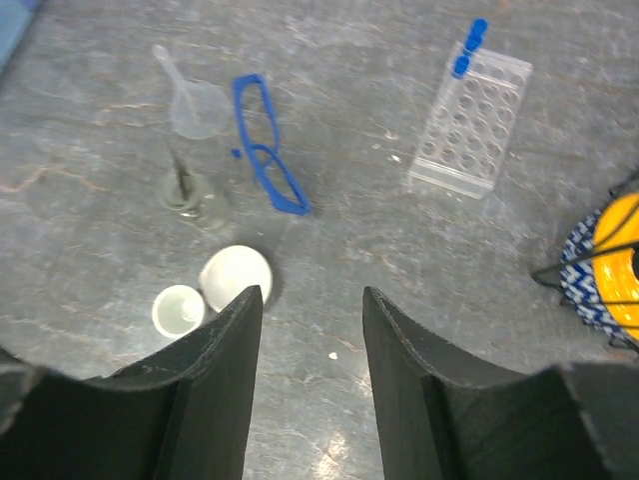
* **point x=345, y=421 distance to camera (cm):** 35
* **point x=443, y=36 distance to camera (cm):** 42
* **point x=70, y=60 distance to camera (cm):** 43
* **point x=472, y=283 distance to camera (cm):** 37
